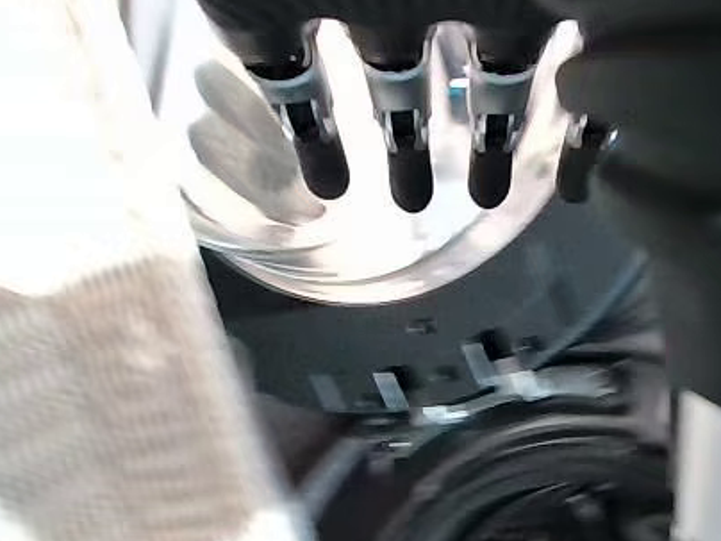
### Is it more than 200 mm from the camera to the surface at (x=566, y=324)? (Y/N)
Y.

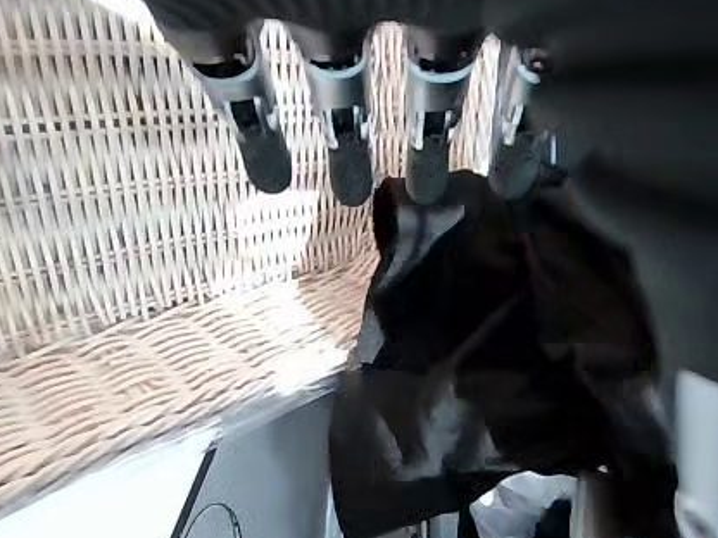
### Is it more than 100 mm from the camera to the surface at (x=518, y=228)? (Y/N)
Y.

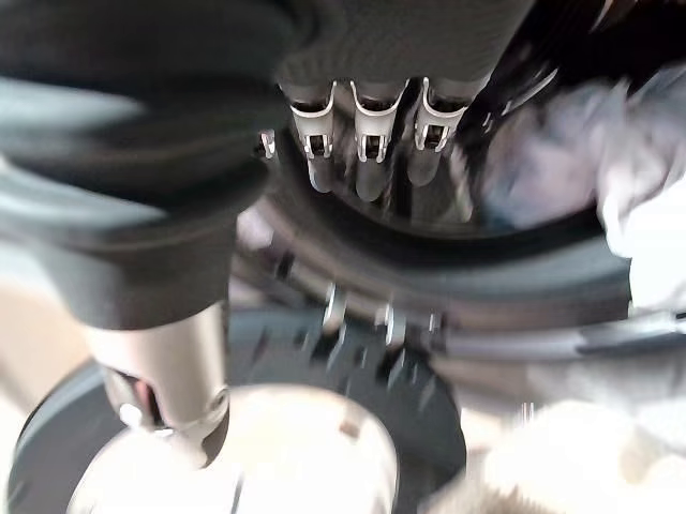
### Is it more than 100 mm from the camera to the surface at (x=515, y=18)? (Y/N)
N.

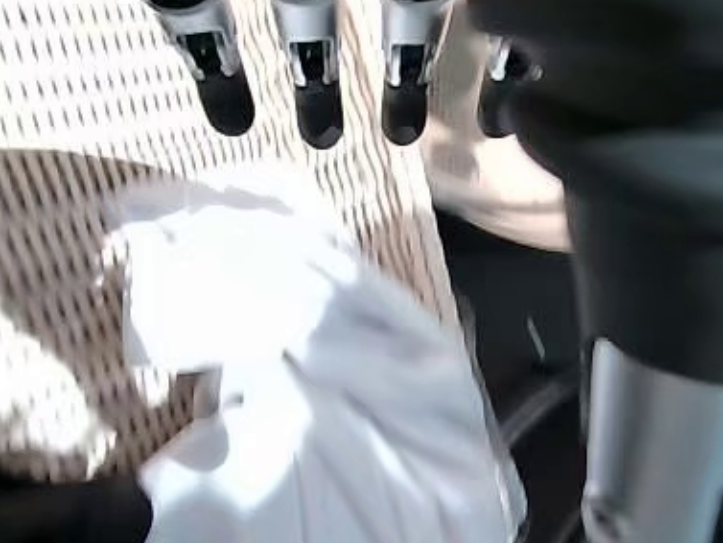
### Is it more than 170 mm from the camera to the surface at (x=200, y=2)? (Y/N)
N.

